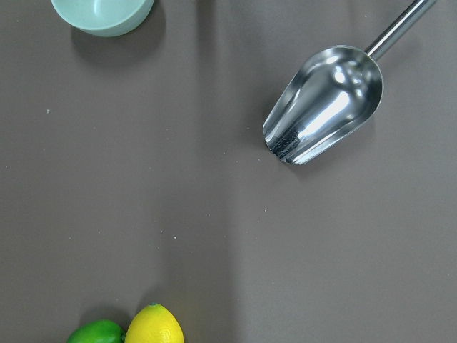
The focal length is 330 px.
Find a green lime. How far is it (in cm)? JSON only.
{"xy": [101, 331], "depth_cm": 37.9}
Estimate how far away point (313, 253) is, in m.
0.395
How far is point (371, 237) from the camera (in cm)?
38.9
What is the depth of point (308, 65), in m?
0.383
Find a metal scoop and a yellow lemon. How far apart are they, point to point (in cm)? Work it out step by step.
Metal scoop: pixel (332, 96), depth ≈ 38.5 cm
Yellow lemon: pixel (154, 325), depth ≈ 36.1 cm
Difference across the image ≈ 32.7 cm
Depth difference = 38.5 − 36.1 = 2.4 cm
Straight-line distance = √(difference across the image² + depth difference²) = √(32.7² + 2.4²) = 32.8 cm
